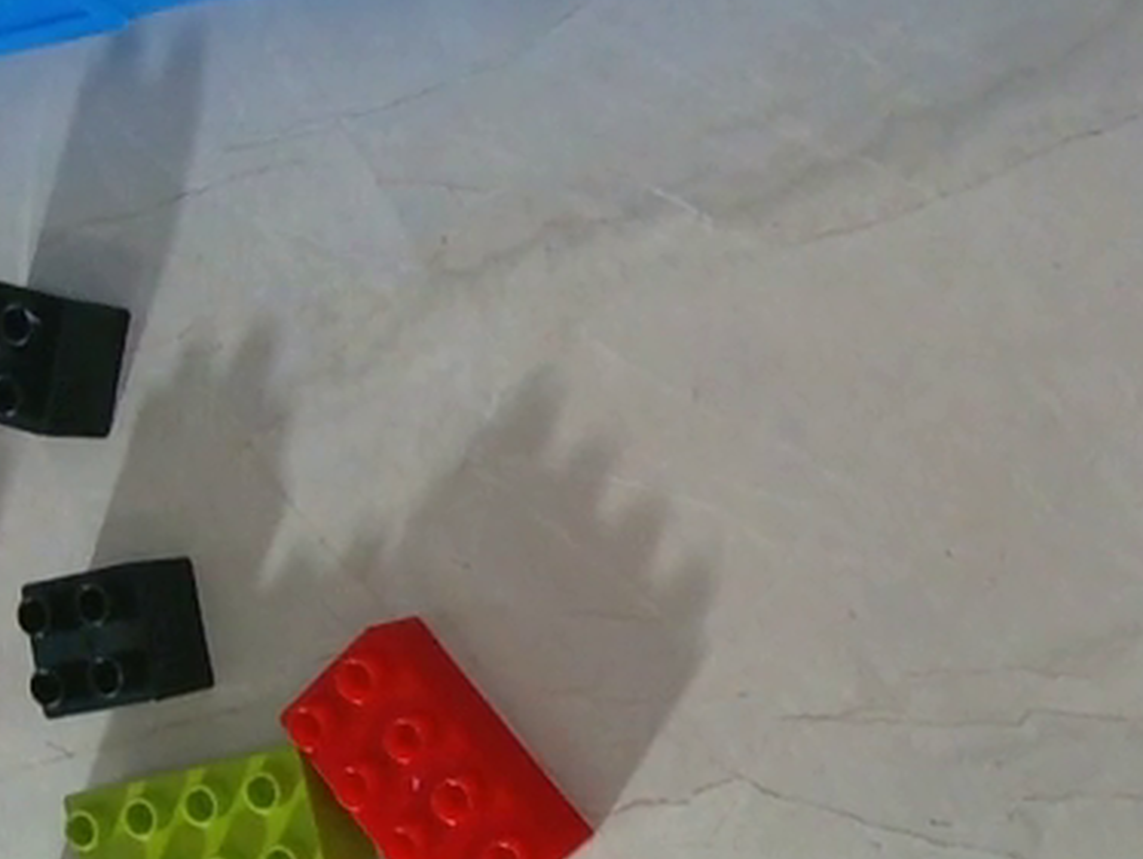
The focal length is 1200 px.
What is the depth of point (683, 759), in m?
0.255
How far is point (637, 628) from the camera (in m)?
0.256
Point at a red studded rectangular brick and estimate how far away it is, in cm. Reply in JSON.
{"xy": [407, 744], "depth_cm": 24.5}
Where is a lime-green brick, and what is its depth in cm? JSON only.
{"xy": [246, 829], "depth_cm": 25.9}
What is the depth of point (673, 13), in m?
0.248
